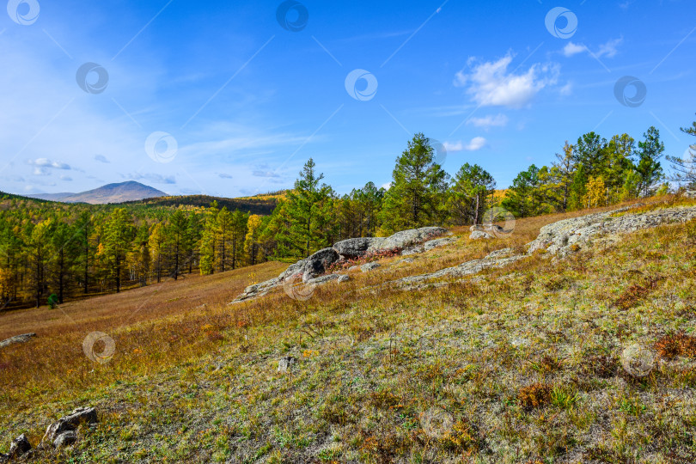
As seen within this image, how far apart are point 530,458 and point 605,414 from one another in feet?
5.48

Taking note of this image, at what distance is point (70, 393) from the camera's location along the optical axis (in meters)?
8.98

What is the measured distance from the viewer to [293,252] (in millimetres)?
40000

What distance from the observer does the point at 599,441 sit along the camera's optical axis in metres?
4.52

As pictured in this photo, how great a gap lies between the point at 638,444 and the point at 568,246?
11.9 meters

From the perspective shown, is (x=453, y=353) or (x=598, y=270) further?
(x=598, y=270)

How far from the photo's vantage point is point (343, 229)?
7412 centimetres

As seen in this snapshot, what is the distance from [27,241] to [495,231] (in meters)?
86.4

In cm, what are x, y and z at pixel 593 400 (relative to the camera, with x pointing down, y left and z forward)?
(299, -434, 530)

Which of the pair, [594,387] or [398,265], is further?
[398,265]

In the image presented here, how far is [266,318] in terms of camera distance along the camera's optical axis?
13.8 meters

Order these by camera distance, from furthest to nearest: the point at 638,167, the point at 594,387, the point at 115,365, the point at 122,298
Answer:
the point at 638,167
the point at 122,298
the point at 115,365
the point at 594,387

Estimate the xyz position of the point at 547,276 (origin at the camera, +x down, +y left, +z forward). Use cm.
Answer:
(176, -793, 1189)

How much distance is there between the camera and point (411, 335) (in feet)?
30.8

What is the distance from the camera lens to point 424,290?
13742 millimetres

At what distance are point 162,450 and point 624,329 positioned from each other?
10459mm

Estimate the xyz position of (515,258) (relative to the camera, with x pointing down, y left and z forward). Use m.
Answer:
(1.42, -9.05, 16.22)

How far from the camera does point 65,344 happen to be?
15641 mm

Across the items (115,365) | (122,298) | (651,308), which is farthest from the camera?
(122,298)

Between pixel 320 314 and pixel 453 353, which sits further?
pixel 320 314

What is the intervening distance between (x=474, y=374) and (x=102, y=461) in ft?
25.0

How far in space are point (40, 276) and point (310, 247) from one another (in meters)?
51.2

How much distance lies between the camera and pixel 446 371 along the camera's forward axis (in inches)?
276
